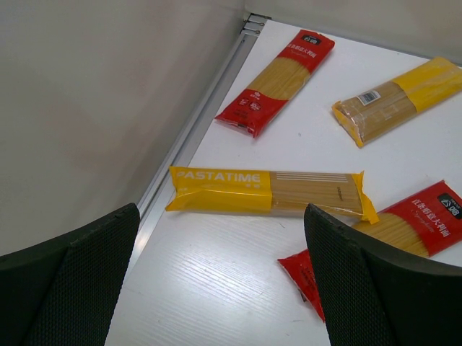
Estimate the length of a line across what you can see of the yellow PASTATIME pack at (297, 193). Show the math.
Actual span ≈ 29.6 cm
Opposite edges: (173, 185), (369, 198)
Span in pixels = √((369 - 173)² + (198 - 185)²) = 196 px
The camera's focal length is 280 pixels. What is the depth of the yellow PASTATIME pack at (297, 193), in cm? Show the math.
Depth = focal length · actual span / span in pixels = 280 · 29.6 / 196 = 42.3 cm
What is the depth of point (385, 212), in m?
0.421
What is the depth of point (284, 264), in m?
0.394
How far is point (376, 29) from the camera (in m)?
0.612
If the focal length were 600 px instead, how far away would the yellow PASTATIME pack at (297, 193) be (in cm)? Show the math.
Depth = focal length · actual span / span in pixels = 600 · 29.6 / 196 = 90.6 cm
